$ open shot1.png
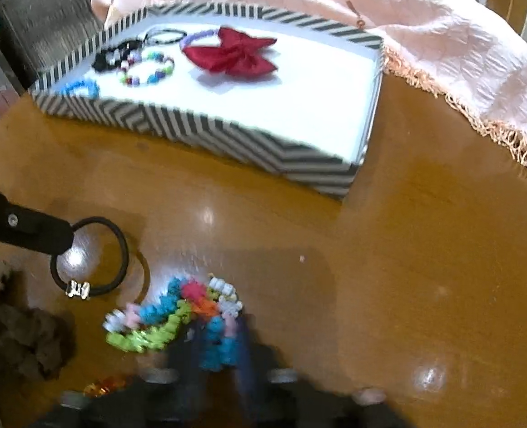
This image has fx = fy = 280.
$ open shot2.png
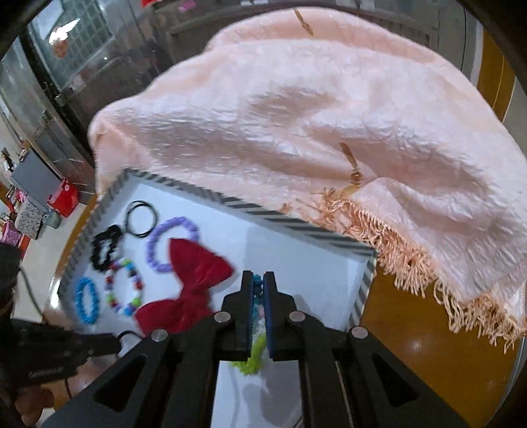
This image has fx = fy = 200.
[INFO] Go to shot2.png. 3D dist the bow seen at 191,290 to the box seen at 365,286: 14 centimeters
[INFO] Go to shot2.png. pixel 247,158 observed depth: 21 centimeters
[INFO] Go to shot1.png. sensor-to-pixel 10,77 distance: 76 centimeters
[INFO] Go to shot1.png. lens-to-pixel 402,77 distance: 28 centimeters
